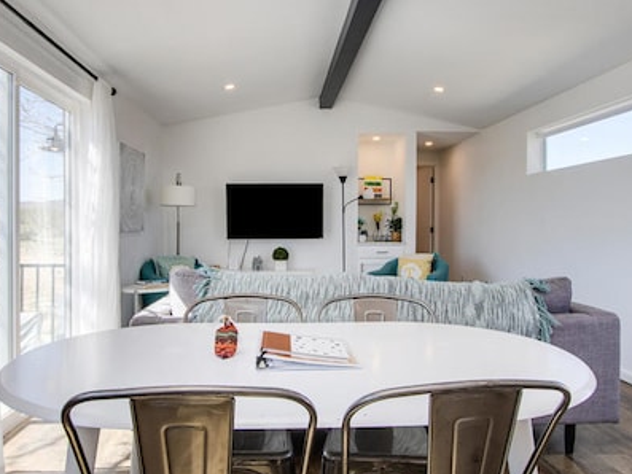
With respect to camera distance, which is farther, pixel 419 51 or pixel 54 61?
pixel 419 51

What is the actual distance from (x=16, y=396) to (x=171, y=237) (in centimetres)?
478

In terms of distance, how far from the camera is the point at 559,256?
4228mm

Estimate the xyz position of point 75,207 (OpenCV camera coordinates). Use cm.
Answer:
(-171, -21, 330)

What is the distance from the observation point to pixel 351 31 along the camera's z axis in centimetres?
335

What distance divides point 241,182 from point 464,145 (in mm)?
3017

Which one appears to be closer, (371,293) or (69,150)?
(371,293)

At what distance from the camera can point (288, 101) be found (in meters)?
5.66

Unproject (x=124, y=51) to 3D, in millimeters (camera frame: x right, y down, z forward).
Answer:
(-1357, -1316, 3315)

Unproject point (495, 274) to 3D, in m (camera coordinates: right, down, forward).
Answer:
(2.02, 0.42, 5.45)

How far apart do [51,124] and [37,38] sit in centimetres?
61

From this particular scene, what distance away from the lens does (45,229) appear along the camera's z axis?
2979 mm

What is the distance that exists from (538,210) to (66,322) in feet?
13.6

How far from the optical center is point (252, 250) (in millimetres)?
5734

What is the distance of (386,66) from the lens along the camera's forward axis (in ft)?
14.5

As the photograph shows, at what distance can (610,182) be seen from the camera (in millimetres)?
3597

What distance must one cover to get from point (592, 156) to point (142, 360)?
12.8 ft

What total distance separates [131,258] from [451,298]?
3196 mm

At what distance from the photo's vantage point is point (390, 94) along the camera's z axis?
207 inches

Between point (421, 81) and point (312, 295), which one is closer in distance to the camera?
point (312, 295)

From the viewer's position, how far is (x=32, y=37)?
2594 mm

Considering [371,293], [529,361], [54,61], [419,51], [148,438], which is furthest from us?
[419,51]

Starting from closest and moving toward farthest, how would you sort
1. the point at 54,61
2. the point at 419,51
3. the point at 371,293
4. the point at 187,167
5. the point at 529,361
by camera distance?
the point at 529,361, the point at 371,293, the point at 54,61, the point at 419,51, the point at 187,167
